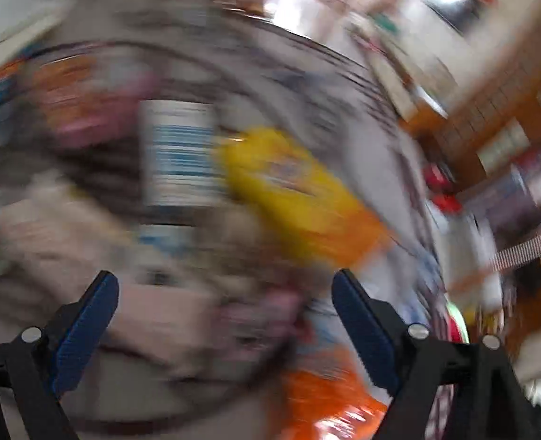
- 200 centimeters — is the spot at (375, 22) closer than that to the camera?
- No.
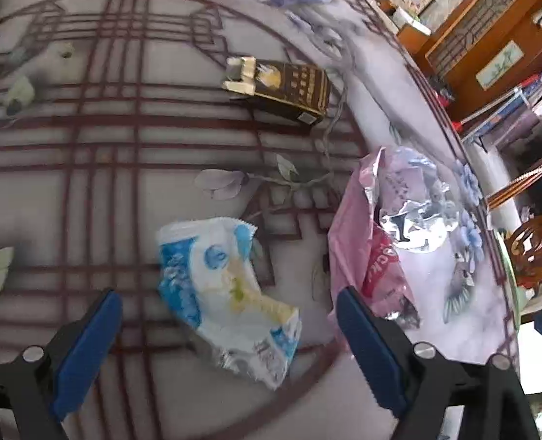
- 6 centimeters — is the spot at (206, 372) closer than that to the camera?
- No.
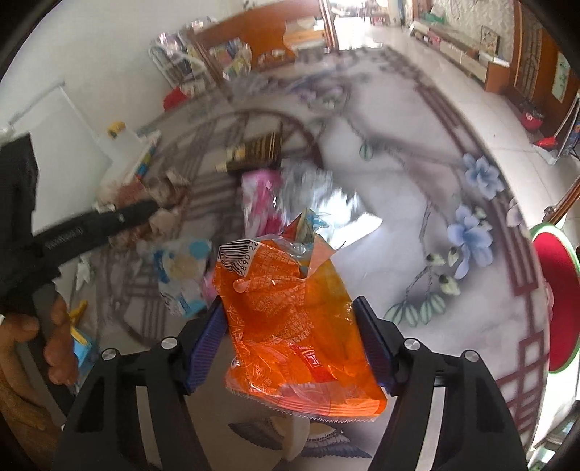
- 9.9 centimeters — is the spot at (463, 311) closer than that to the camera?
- No.
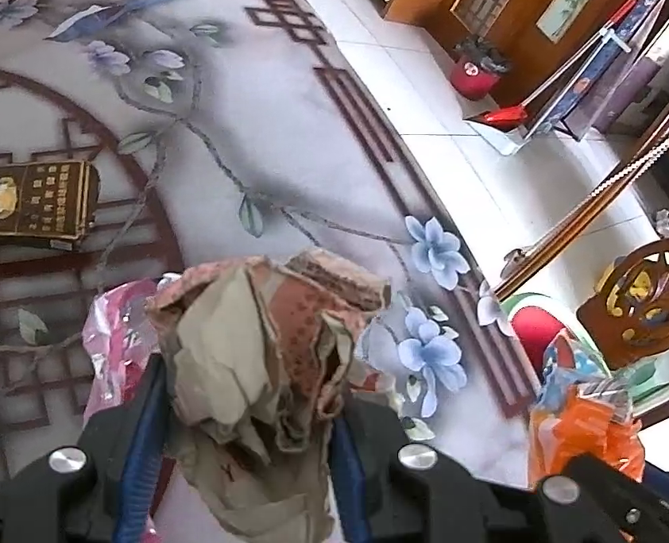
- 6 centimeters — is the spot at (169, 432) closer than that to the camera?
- No.
